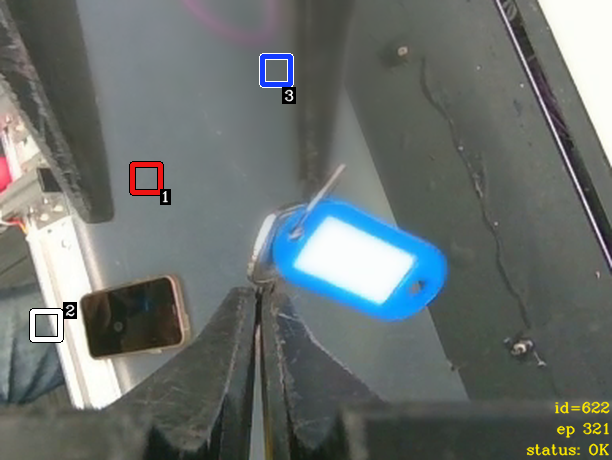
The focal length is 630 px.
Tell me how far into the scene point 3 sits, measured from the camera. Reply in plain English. Estimated at 0.557 m.
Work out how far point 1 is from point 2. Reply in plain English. The distance is about 0.485 m.
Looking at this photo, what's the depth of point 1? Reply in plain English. 0.644 m or so.
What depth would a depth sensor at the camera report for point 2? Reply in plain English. It's about 0.997 m away.
